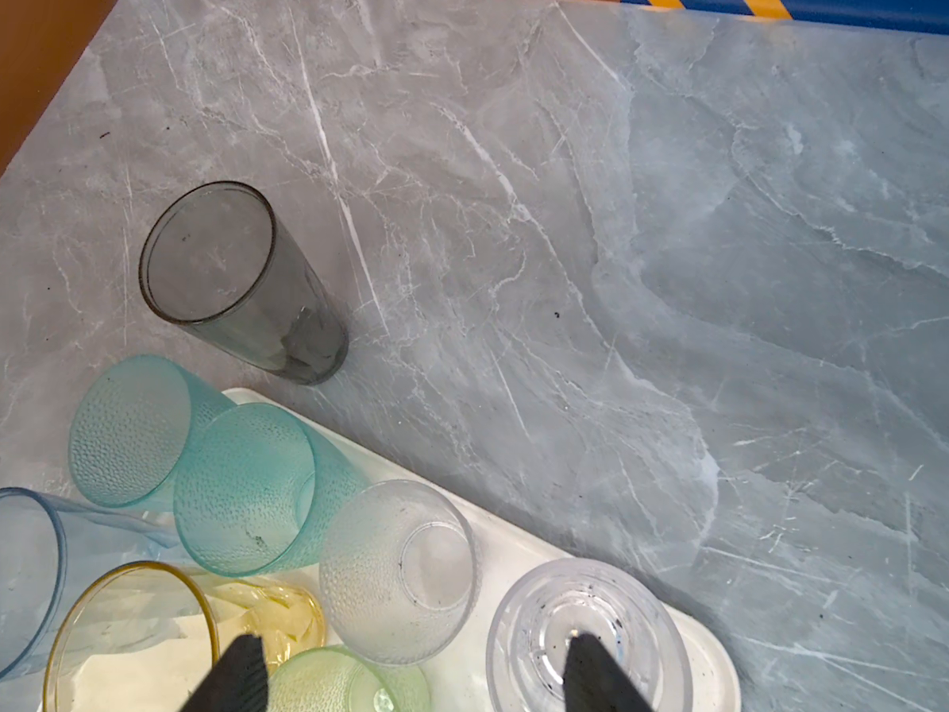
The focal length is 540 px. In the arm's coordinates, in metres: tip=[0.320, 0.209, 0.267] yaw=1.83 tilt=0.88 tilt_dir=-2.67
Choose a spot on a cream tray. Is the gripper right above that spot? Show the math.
Cream tray: at (708, 687)
Where the gripper would land: (507, 614)
Gap right in the picture: about 0.096 m
Gap up in the picture: about -0.037 m
Picture right, in the arm's axes = (cos(yaw), sin(yaw)) = (cos(1.83), sin(1.83)) = (-0.256, 0.967)
Picture up, in the arm's axes = (-sin(yaw), cos(yaw)) = (-0.967, -0.256)
Move = gap right * picture right + gap up * picture up = 0.096 * (-0.256, 0.967) + (-0.037) * (-0.967, -0.256) = (0.011, 0.102) m
Goal = tip + move = (0.320, 0.209) + (0.011, 0.102) = (0.331, 0.311) m
Length of the move = sqrt(0.011^2 + 0.102^2) = 0.103 m
Lined up (within 0.02 m)? 0.103 >= 0.02, so no
